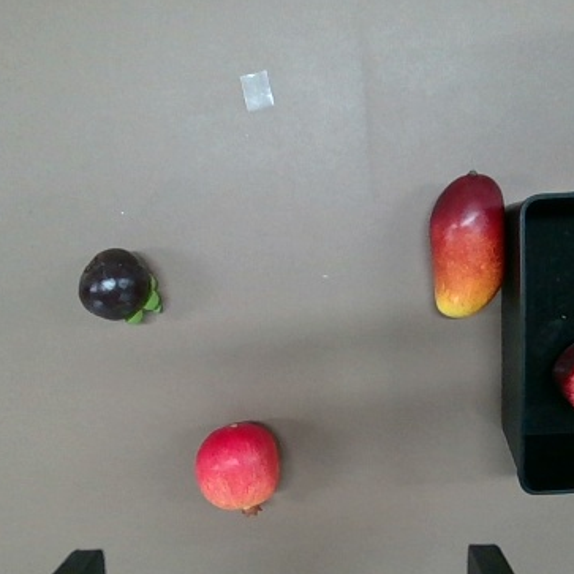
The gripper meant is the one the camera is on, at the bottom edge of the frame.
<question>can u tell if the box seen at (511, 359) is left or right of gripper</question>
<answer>right</answer>
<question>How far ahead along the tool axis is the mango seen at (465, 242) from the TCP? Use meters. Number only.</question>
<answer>0.339</answer>
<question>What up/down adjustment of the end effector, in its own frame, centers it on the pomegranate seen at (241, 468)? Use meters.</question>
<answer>down 0.092</answer>
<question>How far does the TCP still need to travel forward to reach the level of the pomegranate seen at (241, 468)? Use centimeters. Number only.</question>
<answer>36.6</answer>
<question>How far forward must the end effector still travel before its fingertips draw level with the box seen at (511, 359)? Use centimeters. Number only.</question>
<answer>35.9</answer>
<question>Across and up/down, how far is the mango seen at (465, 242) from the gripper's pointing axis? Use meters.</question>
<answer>right 0.119, then up 0.103</answer>
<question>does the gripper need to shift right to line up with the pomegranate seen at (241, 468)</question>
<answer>no</answer>
